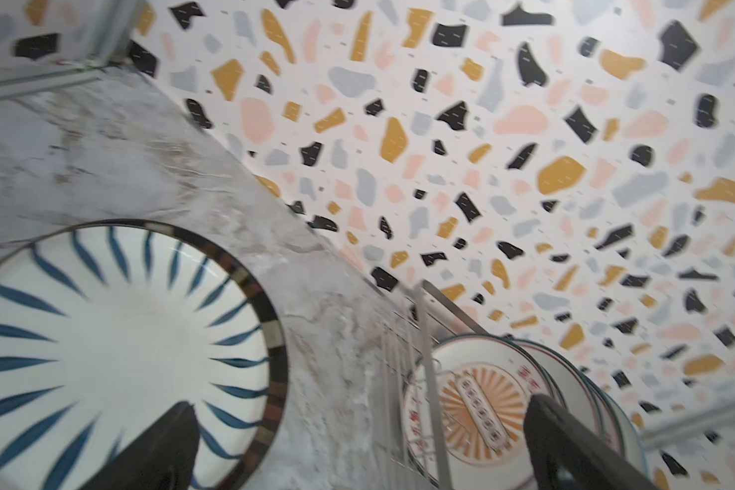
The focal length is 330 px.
> The plate near (119, 320), relative to the gripper: left side or right side?
A) right
B) left
B) left
> How much does the wrist need to advance for the fingertips to be even with the plate near (119, 320)?
A) 18 centimetres
B) 12 centimetres
C) 27 centimetres
D) 9 centimetres
B) 12 centimetres
